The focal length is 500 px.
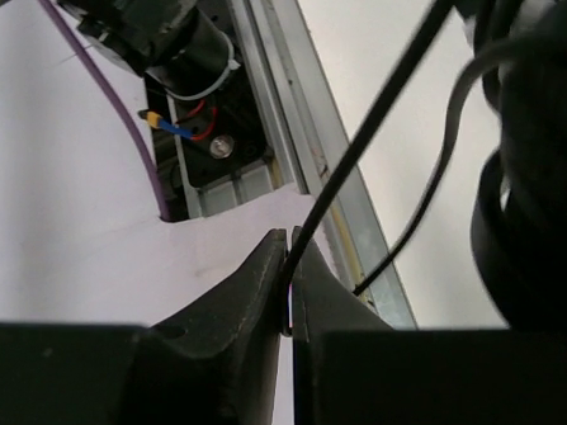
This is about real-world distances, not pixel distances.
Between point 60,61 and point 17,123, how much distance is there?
77 millimetres

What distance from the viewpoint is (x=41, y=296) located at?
423mm

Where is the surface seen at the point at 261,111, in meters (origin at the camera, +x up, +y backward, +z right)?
(0.078, -0.382, -0.016)

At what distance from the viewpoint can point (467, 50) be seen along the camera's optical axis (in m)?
0.33

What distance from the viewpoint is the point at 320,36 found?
0.38 m

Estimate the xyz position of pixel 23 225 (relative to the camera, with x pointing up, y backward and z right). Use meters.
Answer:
(-0.011, -0.460, -0.235)

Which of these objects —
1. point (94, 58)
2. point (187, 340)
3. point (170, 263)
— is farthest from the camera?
point (94, 58)

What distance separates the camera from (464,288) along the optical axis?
28.5cm

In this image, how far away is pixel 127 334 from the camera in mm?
35

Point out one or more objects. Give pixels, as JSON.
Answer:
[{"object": "thin black cable", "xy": [411, 66]}]

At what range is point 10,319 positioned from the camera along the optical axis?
1.411ft

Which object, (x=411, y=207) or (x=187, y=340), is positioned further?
(x=411, y=207)

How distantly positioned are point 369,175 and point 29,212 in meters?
0.32

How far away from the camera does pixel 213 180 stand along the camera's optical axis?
37.7 centimetres

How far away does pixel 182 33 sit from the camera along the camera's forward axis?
34.0 centimetres

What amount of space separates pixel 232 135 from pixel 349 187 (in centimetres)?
10.2

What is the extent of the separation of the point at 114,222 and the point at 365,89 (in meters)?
0.23

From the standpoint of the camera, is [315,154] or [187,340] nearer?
[187,340]
